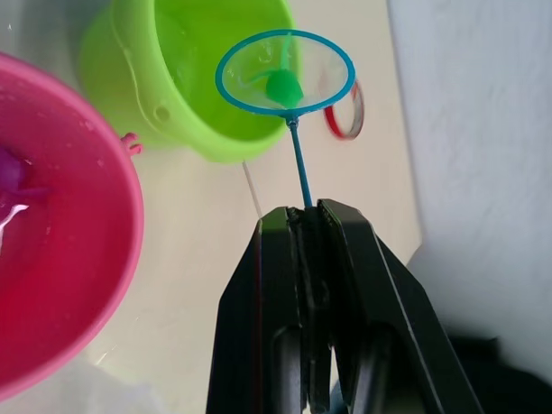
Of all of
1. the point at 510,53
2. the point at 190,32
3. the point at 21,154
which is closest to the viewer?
the point at 21,154

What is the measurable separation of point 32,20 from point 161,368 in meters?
0.232

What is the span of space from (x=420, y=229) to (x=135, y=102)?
2.141 feet

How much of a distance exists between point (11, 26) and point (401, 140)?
1.765 ft

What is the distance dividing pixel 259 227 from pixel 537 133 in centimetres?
60.4

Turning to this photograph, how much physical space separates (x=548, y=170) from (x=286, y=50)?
1.768 feet

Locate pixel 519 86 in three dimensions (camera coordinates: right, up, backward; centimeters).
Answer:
(35.3, 17.5, -50.3)

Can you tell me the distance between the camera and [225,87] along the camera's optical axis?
0.564 ft

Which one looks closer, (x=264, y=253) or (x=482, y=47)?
(x=264, y=253)

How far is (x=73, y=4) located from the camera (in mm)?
201

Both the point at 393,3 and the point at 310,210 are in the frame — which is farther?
the point at 393,3

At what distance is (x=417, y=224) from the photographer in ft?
2.284

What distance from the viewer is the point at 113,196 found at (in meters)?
0.159

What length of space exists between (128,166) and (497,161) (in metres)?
0.600

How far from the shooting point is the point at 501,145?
555 mm

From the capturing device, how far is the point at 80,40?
20.3 cm

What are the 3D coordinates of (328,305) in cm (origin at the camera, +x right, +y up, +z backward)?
(1.0, -1.8, -6.5)

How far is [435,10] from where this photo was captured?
51.6cm

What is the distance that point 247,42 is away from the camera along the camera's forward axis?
0.608ft

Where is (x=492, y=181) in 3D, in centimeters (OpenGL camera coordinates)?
(36.6, 4.3, -59.0)

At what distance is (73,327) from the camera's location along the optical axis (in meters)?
0.148

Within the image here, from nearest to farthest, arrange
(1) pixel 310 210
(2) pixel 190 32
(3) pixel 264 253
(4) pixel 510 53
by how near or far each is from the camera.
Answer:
(3) pixel 264 253
(1) pixel 310 210
(2) pixel 190 32
(4) pixel 510 53

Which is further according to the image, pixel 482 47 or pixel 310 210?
pixel 482 47
